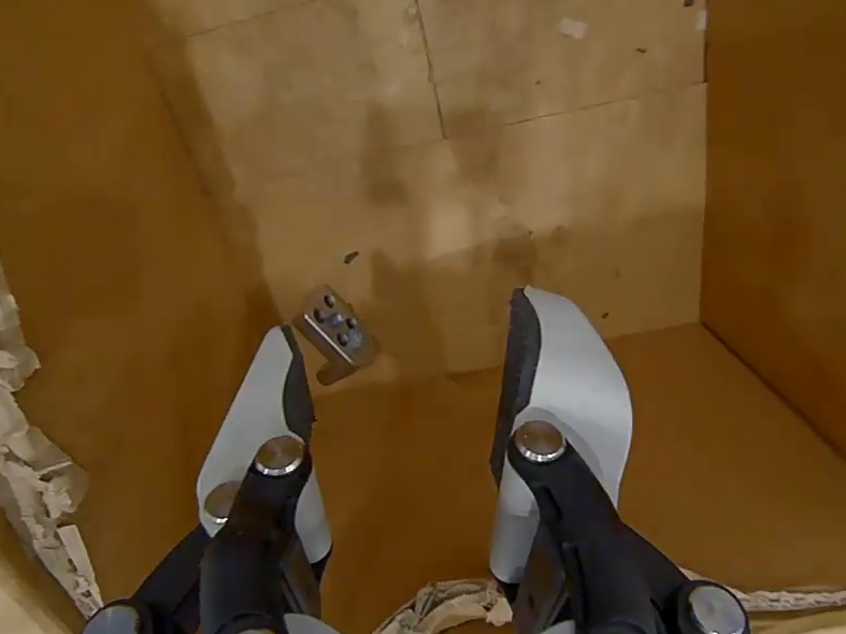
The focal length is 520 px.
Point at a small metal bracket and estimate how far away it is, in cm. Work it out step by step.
Location: (341, 330)
Edges: (309, 297), (354, 373)
Size in pixels = √((354 − 309)² + (373 − 297)²) = 88 px
Actual size ≈ 4.4 cm
Depth = focal length × actual size / size in pixels = 520 × 4.4 / 88 = 26.0 cm
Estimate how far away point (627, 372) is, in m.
0.241
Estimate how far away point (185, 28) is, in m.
0.192
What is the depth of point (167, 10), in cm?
18.9
